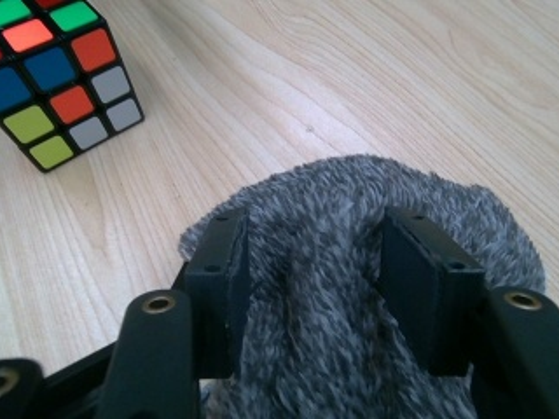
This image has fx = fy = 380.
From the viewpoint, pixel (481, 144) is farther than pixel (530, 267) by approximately 68 mm.
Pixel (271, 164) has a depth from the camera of 184 mm.
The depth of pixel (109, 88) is 168 mm.
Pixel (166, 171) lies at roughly 181 mm from the camera.
